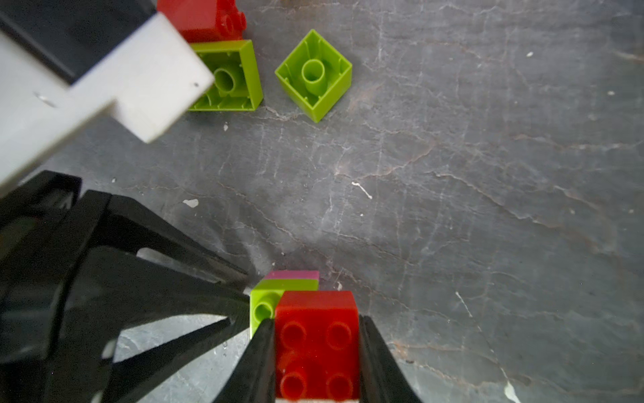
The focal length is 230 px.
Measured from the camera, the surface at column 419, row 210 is 13.7 centimetres away.
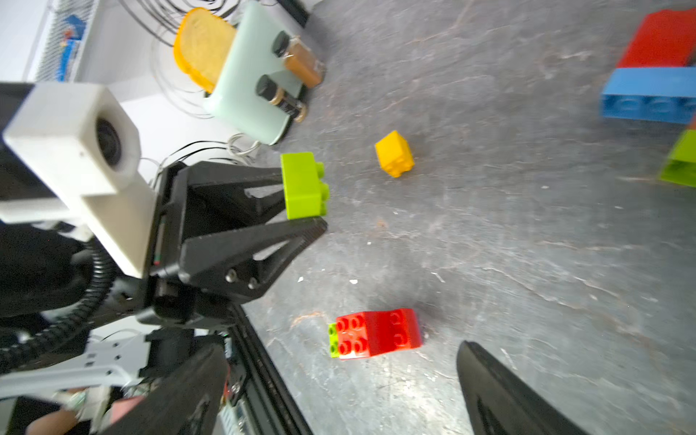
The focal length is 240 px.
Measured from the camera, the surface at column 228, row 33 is 46.3 centimetres away.
